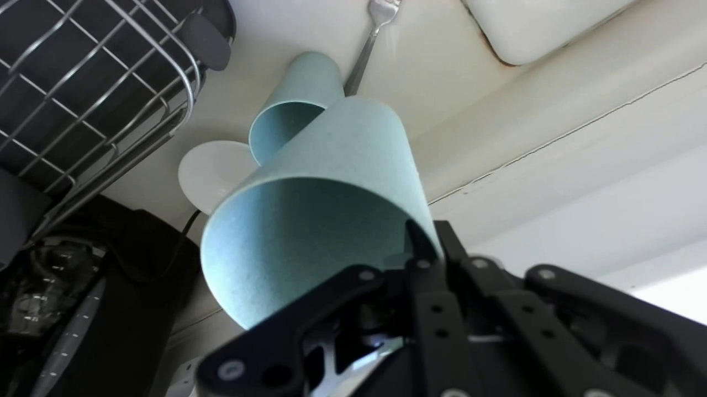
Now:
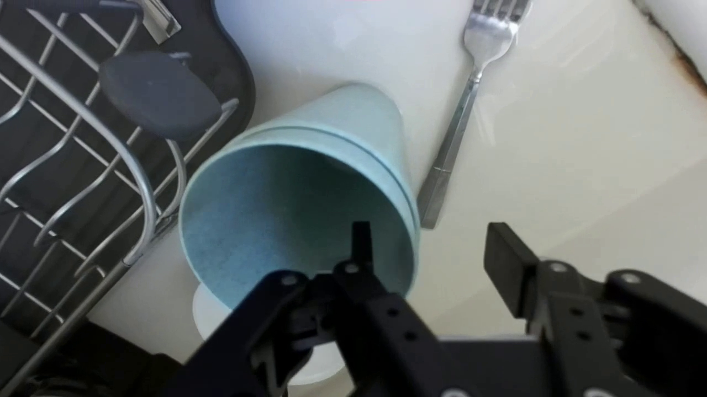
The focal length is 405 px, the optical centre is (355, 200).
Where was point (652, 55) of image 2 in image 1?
[469, 31]
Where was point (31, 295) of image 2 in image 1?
[47, 161]
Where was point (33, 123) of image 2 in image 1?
[71, 35]
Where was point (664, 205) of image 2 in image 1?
[470, 116]
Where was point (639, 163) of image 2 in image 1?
[461, 91]
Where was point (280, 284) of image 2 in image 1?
on the gripper
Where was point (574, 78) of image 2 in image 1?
[429, 38]
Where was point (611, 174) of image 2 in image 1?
[447, 96]
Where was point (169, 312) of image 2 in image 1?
[151, 178]
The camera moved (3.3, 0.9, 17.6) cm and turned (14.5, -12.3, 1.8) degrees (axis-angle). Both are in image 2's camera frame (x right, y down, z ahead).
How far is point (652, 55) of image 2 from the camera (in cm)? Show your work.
Same point in image 1: (469, 31)
Lens distortion: small
Corrected for the turn = (469, 31) rotated by (-14.5, 12.3, -1.8) degrees = (554, 129)
Disparity in x = 554 − 652 = -98 px
Pixels from centre = 554 − 355 = 199 px
Depth = (focal length × move right − pixels from centre × move ahead) ÷ disparity = (405 × 3.3 − 199 × 17.6) ÷ (-98) = (1336.5 − 3502.4) ÷ (-98) = -2165.9 ÷ (-98) = 22.1 cm
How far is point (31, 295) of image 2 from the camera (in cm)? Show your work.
Same point in image 1: (47, 161)
Lens distortion: small
Corrected for the turn = (47, 161) rotated by (-14.5, 12.3, -1.8) degrees = (165, 270)
Disparity in x = 165 − 31 = 134 px
Pixels from centre = 165 − 355 = -190 px
Depth = (focal length × move right − pixels from centre × move ahead) ÷ disparity = (405 × 3.3 − (-190) × 17.6) ÷ 134 = (1336.5 − (-3344)) ÷ 134 = 4680.5 ÷ 134 = 34.9 cm
